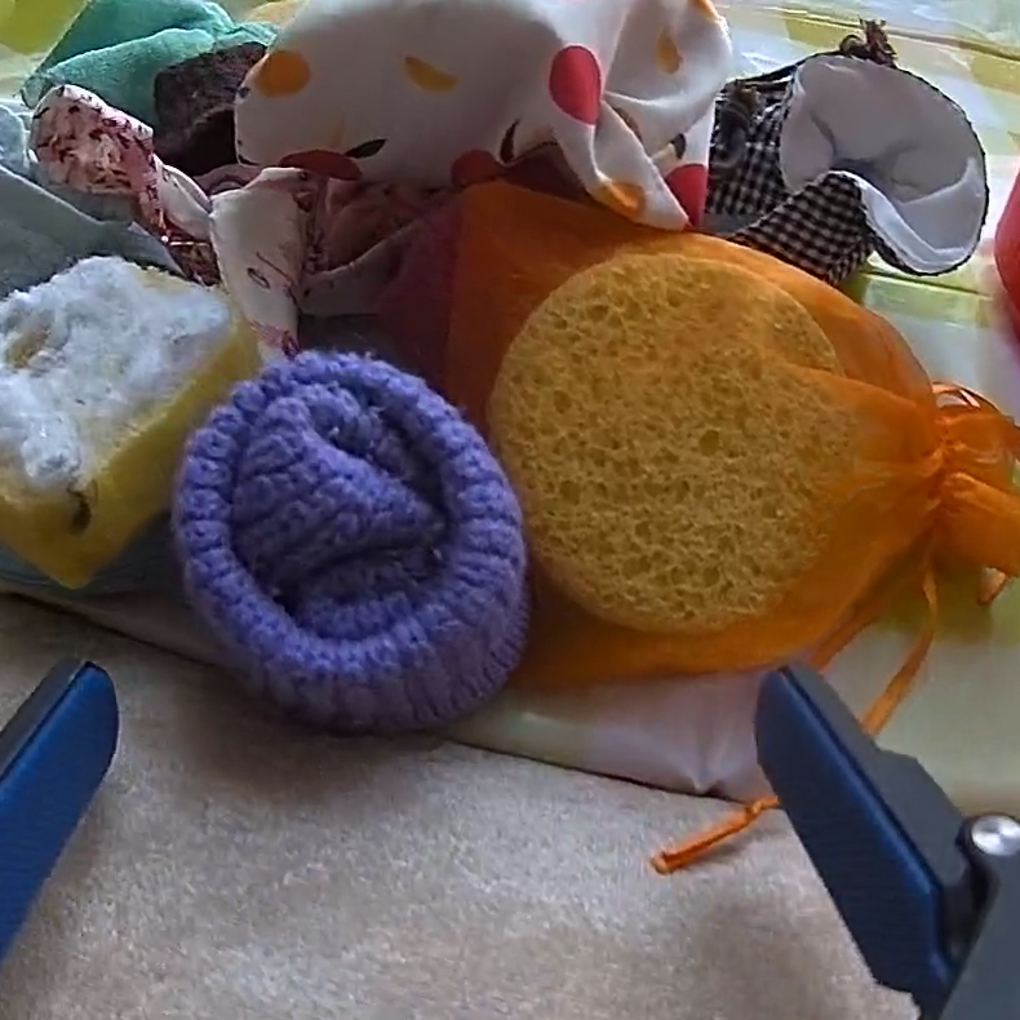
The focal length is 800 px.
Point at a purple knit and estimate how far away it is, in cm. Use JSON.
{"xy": [350, 539], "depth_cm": 11.2}
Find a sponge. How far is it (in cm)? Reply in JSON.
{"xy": [666, 428], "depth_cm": 15.2}
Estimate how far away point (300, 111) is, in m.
0.167
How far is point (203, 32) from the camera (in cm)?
27.1
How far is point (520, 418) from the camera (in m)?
0.152
